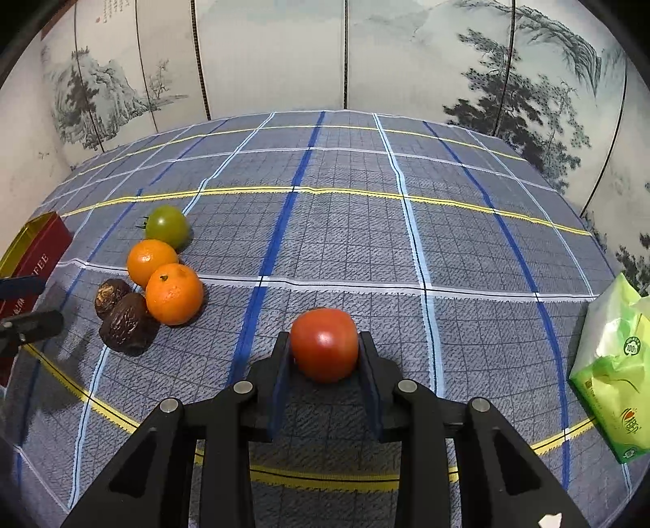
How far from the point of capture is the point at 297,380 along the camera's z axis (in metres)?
0.116

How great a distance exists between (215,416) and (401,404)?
5.8 centimetres

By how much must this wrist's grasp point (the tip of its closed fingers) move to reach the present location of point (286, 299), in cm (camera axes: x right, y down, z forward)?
(-2.3, -2.3, 1.9)

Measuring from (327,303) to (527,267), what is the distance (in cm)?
17.7

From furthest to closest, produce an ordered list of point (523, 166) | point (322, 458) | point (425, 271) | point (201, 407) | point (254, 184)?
point (523, 166) → point (254, 184) → point (425, 271) → point (322, 458) → point (201, 407)

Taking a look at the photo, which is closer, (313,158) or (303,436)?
(303,436)

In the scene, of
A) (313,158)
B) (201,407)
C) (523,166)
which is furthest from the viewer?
(523,166)

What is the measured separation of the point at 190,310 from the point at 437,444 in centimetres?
13.4

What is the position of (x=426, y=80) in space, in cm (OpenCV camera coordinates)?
(30.9, -58.5, 52.9)

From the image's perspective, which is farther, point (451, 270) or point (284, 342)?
point (451, 270)

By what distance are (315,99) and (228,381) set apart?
0.851 m

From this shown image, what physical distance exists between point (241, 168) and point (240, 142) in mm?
106

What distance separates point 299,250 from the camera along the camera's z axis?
0.173 meters

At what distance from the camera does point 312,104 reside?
27.21 inches

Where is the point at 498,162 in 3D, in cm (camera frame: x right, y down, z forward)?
(29.0, -18.8, 30.7)

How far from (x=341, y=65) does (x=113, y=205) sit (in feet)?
2.403

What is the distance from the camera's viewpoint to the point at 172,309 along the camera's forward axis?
0.395 feet

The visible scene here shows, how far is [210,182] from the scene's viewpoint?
0.247m

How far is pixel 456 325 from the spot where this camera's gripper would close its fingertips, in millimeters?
79

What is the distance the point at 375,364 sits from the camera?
9.0 centimetres

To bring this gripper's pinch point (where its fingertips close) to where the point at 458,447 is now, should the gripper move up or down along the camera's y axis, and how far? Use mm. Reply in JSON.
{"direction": "down", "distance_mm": 20}

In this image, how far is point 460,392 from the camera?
0.107m

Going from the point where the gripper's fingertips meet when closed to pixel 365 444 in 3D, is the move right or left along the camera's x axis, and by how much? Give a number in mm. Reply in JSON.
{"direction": "right", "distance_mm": 18}

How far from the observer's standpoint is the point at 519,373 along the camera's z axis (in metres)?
0.108

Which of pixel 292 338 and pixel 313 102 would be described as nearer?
pixel 292 338

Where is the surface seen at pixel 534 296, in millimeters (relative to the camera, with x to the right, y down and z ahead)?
(164, 16, 143)

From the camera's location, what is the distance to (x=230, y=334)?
0.436ft
